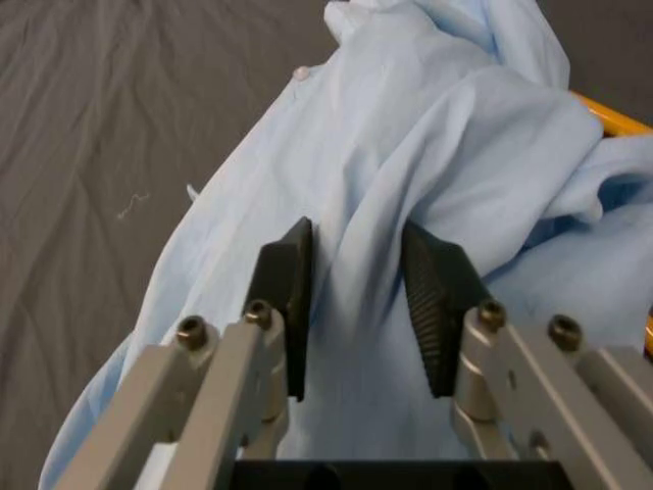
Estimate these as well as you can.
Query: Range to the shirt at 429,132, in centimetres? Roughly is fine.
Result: 13 cm
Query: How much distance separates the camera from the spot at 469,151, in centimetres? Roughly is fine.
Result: 13 cm
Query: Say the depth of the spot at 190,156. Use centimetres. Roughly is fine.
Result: 34 cm
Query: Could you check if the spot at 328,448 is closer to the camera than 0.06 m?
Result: no
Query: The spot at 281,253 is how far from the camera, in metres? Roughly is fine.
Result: 0.11 m
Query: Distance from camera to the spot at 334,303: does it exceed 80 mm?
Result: yes
